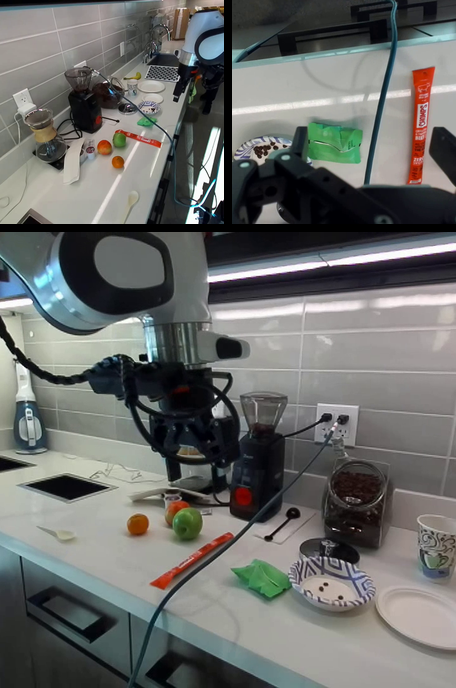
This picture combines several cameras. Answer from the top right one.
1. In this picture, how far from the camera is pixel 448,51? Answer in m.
About 0.362m from the camera.
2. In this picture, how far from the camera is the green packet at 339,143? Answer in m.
It's roughly 0.400m from the lens.
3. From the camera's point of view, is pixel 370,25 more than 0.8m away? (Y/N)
N
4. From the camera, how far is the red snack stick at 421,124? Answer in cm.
It's 40.4cm away.
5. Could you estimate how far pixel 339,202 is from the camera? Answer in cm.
Approximately 7.8cm.
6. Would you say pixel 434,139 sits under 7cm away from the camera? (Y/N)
N
